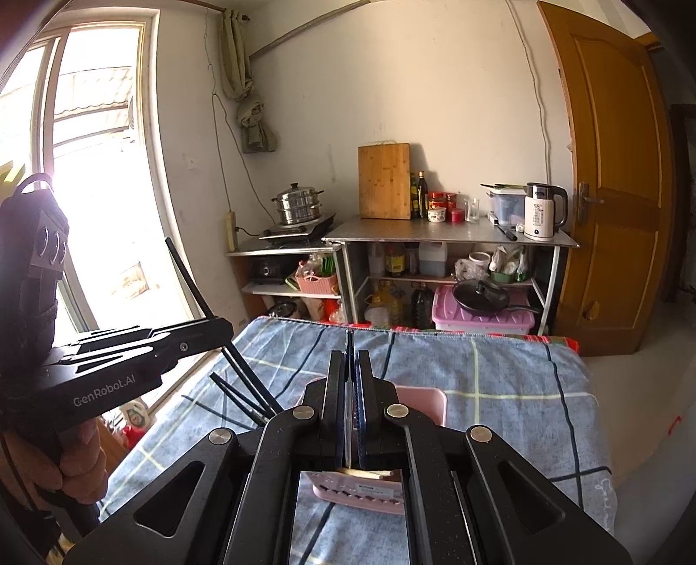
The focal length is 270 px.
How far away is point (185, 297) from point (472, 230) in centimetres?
158.8

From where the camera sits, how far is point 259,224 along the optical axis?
5.689 feet

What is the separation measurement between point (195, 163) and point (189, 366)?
1.236 meters

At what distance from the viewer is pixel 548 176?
109.7 cm

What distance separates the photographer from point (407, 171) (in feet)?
4.466

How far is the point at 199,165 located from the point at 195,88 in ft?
1.666

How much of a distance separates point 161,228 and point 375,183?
123.7cm

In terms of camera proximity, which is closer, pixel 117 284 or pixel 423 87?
pixel 423 87

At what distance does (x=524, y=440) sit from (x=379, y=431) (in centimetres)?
36.3

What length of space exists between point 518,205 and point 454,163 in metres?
0.444

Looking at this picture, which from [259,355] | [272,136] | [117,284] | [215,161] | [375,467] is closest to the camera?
[375,467]

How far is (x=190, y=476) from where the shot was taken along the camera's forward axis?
0.166 ft

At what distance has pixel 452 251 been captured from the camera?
148.5 centimetres

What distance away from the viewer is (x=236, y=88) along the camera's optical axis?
1.214 metres

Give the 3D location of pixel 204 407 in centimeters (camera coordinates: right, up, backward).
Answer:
(-27.2, -22.2, -42.9)

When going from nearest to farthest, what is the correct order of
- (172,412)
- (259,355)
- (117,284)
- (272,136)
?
1. (172,412)
2. (259,355)
3. (272,136)
4. (117,284)

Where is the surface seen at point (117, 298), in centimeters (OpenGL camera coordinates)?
(-325.2, -9.9, -277.8)

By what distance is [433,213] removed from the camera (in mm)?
1349

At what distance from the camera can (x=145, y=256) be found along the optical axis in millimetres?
2995

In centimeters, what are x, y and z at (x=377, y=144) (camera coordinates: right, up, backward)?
(18.4, 86.8, -140.6)

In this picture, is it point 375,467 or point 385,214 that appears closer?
point 375,467

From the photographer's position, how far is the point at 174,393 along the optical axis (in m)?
1.257

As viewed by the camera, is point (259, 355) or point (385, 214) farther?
point (385, 214)
